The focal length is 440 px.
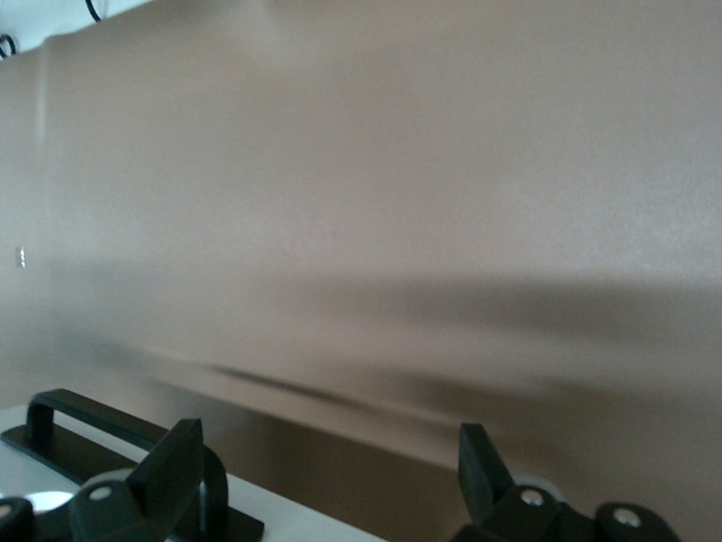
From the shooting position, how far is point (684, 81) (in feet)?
0.729

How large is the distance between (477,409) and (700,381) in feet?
0.393

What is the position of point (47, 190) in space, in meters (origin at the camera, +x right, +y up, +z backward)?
(-0.409, 0.107, -0.559)

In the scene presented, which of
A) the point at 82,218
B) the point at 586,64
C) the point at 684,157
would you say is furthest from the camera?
the point at 82,218

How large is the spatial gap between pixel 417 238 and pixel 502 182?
0.216ft

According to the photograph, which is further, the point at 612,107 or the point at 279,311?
the point at 279,311

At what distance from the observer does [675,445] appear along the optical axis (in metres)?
0.228

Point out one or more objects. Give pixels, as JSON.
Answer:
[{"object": "handle", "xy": [104, 417]}]

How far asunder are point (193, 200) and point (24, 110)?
0.372 metres

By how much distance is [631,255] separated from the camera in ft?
0.774

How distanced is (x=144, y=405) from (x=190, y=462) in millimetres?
380

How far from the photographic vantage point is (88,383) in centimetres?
52.2

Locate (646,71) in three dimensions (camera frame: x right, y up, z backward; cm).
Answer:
(15.1, 10.7, -23.0)

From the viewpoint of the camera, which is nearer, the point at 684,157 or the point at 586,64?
the point at 684,157

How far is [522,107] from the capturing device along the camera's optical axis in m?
0.262

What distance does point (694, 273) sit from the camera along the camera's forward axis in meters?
0.222

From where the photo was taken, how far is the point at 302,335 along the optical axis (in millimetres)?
352

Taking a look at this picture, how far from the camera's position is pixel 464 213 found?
0.927ft
